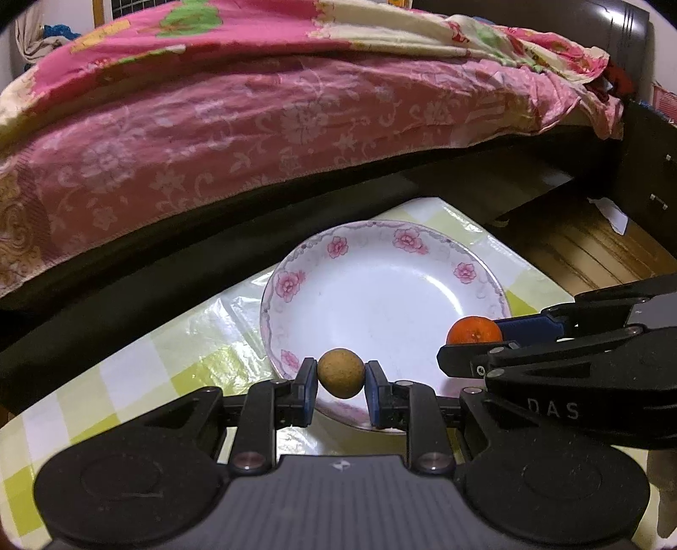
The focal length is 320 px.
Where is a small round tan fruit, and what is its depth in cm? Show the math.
Location: (341, 372)
Edge pixels: (323, 354), (360, 391)
Size in the image = sqrt((360 - 323)^2 + (391 - 354)^2) = 52 px
Actual size: about 2.4 cm
Depth = focal length * actual size / size in the image = 320 * 2.4 / 52 = 14.8 cm
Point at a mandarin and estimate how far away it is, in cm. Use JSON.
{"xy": [473, 331], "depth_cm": 16.7}
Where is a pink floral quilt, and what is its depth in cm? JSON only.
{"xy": [253, 126], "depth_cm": 22.0}
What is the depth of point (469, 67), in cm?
31.6
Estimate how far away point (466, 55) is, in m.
0.327
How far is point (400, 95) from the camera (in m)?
0.271
